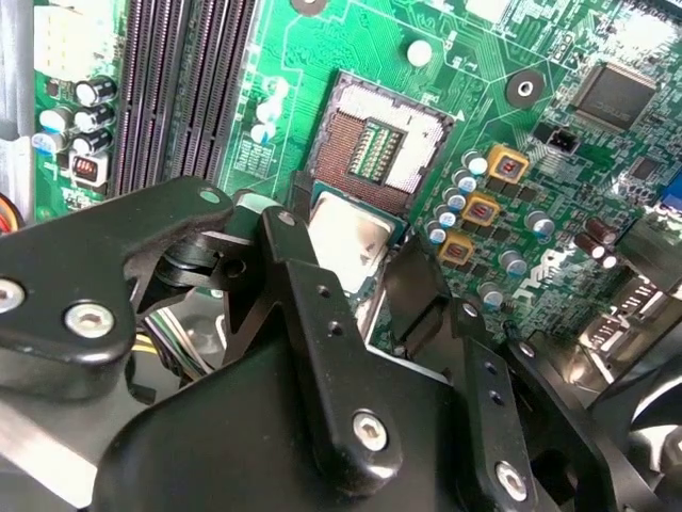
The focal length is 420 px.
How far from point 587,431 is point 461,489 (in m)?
0.048

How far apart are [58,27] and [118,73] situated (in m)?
0.020

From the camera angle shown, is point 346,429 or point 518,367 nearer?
point 346,429

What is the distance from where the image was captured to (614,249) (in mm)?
164

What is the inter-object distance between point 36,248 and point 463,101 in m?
0.125

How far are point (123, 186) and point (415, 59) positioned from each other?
111mm

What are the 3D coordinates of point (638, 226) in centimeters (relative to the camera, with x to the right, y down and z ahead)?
(11.2, -1.0, 15.6)

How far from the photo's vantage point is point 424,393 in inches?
3.40

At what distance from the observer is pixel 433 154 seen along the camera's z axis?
146 mm

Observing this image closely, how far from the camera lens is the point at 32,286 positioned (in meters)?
0.062

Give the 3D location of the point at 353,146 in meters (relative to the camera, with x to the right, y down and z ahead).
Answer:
(0.005, -0.037, 0.147)

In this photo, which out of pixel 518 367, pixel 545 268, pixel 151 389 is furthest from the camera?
pixel 151 389

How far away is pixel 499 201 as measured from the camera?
15.7 cm

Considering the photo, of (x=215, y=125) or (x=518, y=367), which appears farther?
(x=215, y=125)

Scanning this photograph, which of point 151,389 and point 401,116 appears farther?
point 151,389

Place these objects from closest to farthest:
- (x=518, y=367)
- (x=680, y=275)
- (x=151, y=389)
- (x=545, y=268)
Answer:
(x=518, y=367) → (x=680, y=275) → (x=545, y=268) → (x=151, y=389)

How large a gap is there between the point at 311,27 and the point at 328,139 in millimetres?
35

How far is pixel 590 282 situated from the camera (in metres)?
0.173

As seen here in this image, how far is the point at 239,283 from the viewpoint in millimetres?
111

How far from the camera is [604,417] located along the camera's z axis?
135 millimetres

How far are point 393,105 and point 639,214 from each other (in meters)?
0.103

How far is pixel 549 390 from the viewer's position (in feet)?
0.349

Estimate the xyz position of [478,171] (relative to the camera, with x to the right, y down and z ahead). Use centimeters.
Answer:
(4.7, -2.8, 14.3)
